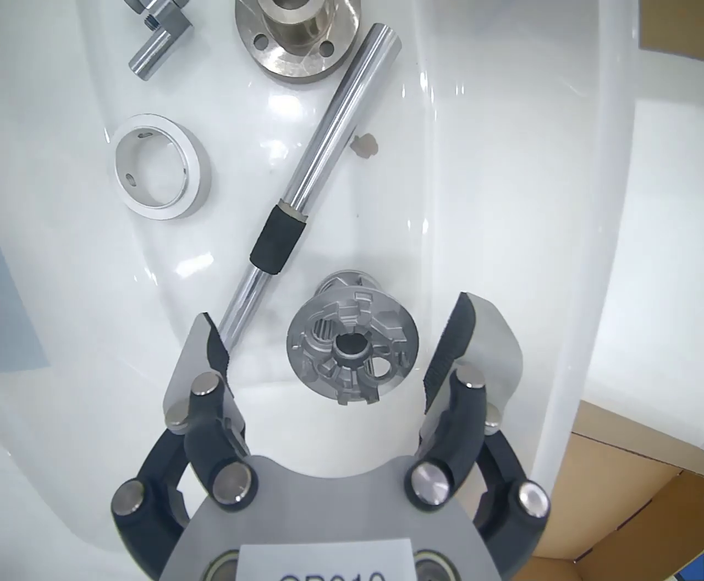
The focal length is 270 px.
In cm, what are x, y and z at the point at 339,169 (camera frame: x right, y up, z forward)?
(-0.3, 6.2, 14.4)

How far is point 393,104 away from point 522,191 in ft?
0.292

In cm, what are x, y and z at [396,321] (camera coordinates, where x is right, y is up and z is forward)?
(2.3, -1.8, 11.9)

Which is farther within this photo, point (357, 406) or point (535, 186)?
point (357, 406)

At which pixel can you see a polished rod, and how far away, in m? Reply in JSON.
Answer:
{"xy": [313, 158], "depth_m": 0.138}

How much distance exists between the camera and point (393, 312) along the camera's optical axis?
118mm

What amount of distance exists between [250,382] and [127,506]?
0.133 meters

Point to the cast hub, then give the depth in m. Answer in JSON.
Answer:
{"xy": [352, 344], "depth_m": 0.120}

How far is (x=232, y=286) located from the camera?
0.169 metres

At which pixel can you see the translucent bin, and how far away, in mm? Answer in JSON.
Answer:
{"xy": [550, 166], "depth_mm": 144}

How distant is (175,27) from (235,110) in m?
0.046

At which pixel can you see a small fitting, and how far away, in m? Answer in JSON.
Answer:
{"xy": [158, 32], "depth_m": 0.117}

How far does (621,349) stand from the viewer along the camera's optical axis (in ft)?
0.582

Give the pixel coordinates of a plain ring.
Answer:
(158,166)

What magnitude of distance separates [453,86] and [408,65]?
0.084 ft

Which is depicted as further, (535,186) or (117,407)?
(117,407)

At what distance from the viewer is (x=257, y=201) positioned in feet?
0.496

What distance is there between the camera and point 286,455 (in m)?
0.213

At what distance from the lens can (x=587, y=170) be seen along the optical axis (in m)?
0.144

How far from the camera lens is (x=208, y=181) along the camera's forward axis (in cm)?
14.7

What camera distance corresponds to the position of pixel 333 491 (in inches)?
2.17

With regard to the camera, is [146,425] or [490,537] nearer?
[490,537]

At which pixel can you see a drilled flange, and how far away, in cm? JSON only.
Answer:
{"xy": [300, 39], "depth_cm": 11.6}
